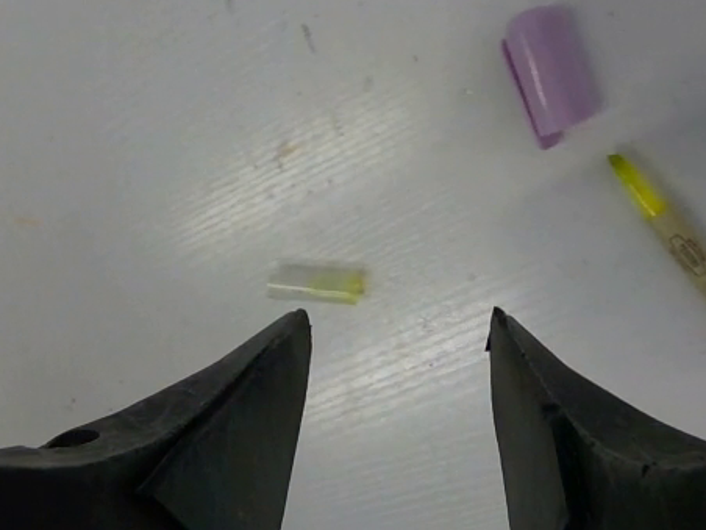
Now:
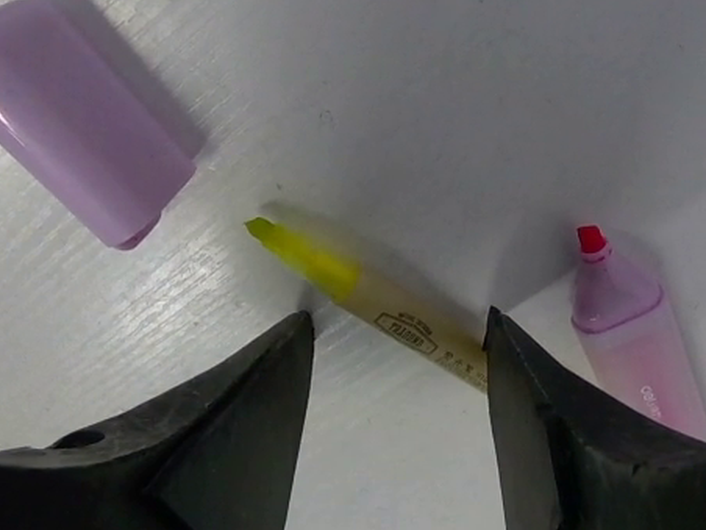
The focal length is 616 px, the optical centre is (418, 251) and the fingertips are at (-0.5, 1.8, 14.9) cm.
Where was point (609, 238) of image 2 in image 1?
out of view
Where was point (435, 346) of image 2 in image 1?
[704, 271]
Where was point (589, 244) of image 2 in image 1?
out of view
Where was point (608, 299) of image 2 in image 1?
out of view
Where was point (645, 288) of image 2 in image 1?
out of view
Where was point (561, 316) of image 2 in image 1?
out of view
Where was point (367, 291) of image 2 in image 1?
[668, 219]
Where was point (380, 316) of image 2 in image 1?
[674, 236]
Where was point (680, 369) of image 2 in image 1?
out of view
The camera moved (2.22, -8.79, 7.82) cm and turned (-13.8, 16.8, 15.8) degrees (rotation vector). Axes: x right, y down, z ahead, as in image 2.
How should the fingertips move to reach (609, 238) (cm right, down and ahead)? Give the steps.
Match in image 1: out of view, so can't triangulate
Estimated depth ~ 14.8 cm
Right of the camera = (x - centre x) * depth / focal length = (609 - 418) * 14.8 / 616 = 4.6 cm
Down from the camera = (y - centre y) * depth / focal length = (238 - 251) * 14.8 / 616 = -0.3 cm
From the fingertips = (right, down, depth) - fingertips = (4.6, -0.3, 14.8) - (-0.5, 1.8, 14.9) = (5.1, -2.1, -0.1) cm
Between the fingers? no
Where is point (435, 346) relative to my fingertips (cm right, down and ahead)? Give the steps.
Match in image 1: (704, 271)
Lens distortion: small
Corrected for the turn = (704, 271) rotated by (13.8, -16.8, -15.8) degrees = (488, 75)
Disparity in y = 75 - 346 = -271 px
Pixels from centre = 75 - 251 = -176 px
Depth = (focal length * move down - pixels from centre * move ahead) / disparity = (616 * (-8.79) - (-176) * 7.82) / (-271) = (-5414.64 - (-1376.32)) / (-271) = -4038.32 / (-271) = 14.9 cm
Right of the camera = (x - centre x) * depth / focal length = (435 - 418) * 14.9 / 616 = 0.4 cm
Down from the camera = (y - centre y) * depth / focal length = (346 - 251) * 14.9 / 616 = 2.3 cm
From the fingertips = (right, down, depth) - fingertips = (0.4, 2.3, 14.9) - (-0.5, 1.8, 14.9) = (0.9, 0.5, 0.0) cm
Between the fingers? yes
